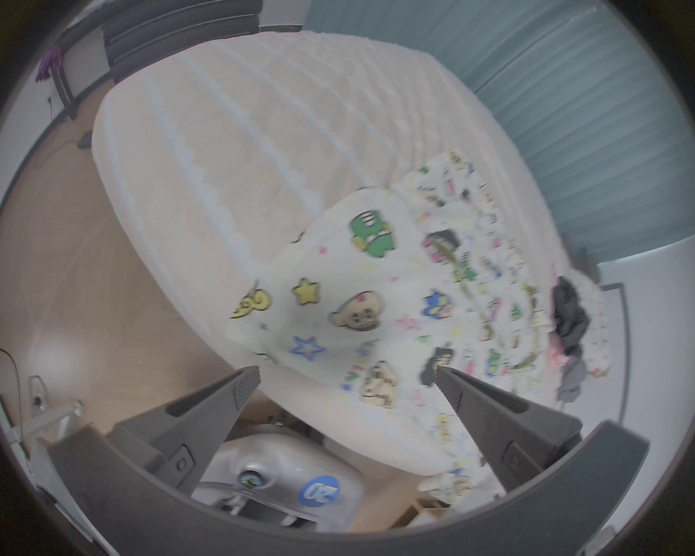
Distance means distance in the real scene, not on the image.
What distance separates the spot at pixel (x=320, y=316) from the spot at pixel (x=445, y=225)? Answer: Looks like 8.2 inches.
What's the range from the camera to the spot at pixel (x=445, y=225)? Answer: About 9.5 inches from the camera.
Tell me how far into the scene the spot at pixel (x=464, y=349) sits, measured from the camera. Answer: Looks like 8.8 inches.
